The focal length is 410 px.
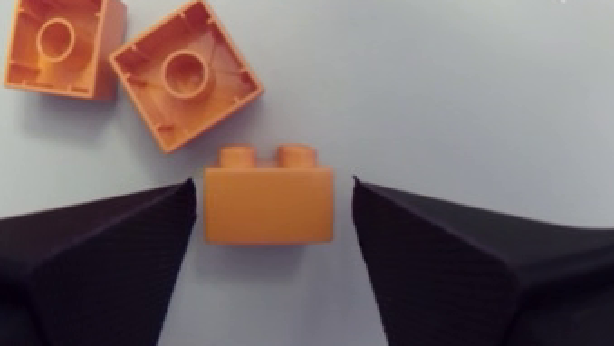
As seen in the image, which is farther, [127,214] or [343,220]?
[343,220]

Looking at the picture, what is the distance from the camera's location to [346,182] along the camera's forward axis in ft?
0.441

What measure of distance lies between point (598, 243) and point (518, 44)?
115mm

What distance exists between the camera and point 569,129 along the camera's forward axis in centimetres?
14.5

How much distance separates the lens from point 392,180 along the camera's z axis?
136 mm

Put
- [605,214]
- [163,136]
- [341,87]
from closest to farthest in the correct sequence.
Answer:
1. [163,136]
2. [341,87]
3. [605,214]

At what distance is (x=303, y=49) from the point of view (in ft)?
0.417

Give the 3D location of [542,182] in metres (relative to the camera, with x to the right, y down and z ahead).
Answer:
(0.093, 0.008, 0.145)

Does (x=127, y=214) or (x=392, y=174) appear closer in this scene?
(x=127, y=214)

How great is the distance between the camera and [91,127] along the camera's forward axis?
122 millimetres

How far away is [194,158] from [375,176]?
5.9cm

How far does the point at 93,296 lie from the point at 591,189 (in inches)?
7.20

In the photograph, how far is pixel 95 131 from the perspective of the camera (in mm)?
122

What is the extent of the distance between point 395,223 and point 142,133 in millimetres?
84

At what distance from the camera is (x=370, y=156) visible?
0.134m

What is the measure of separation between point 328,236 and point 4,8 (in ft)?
0.448

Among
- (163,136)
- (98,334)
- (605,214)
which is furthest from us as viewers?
(605,214)

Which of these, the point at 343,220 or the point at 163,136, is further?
the point at 343,220

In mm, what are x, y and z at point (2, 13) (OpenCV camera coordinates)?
(-112, -53, 111)

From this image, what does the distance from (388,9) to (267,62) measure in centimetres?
4.5

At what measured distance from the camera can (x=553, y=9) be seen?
5.42 inches

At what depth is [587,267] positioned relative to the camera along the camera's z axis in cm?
4.1

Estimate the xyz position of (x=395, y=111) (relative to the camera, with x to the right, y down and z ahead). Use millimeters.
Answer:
(30, -20, 134)
